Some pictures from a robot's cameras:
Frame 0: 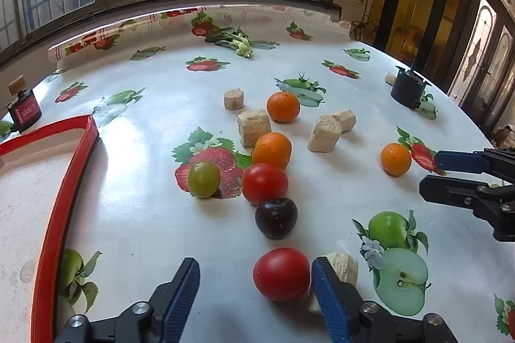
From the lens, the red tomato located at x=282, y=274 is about 117mm away.
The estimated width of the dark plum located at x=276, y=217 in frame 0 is 28mm.
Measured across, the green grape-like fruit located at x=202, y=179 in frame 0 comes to 25mm.
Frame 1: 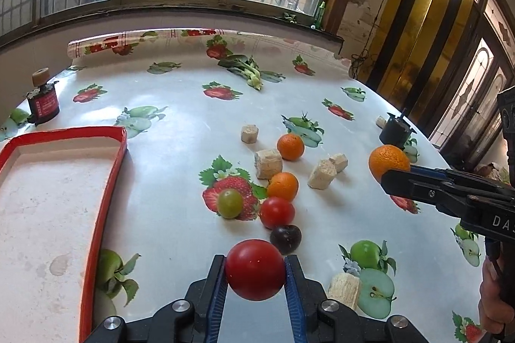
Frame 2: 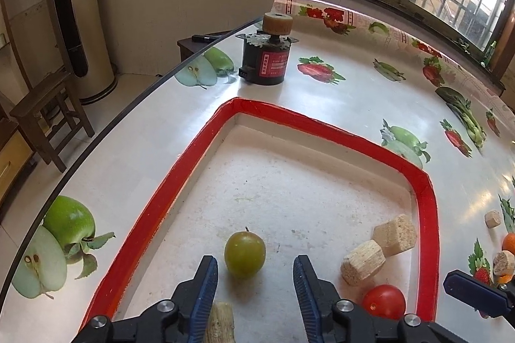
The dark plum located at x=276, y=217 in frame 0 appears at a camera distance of 145mm.
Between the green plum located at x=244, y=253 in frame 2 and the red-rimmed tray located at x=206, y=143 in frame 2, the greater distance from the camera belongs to the red-rimmed tray.
